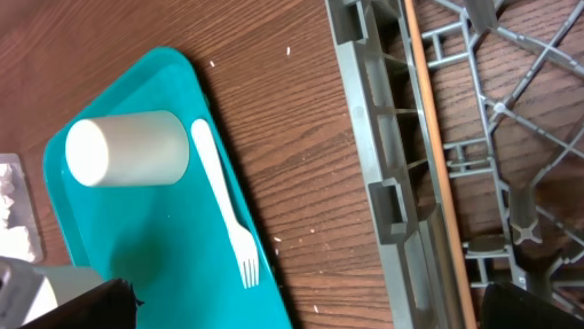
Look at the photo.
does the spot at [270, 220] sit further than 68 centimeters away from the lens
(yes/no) No
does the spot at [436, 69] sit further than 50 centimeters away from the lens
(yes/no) No
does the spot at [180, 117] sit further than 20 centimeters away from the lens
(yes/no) Yes
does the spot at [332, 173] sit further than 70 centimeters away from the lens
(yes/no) No
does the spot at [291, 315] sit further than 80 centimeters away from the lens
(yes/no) No
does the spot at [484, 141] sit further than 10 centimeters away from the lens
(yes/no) Yes
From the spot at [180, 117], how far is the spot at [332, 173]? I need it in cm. About 17.2 centimeters
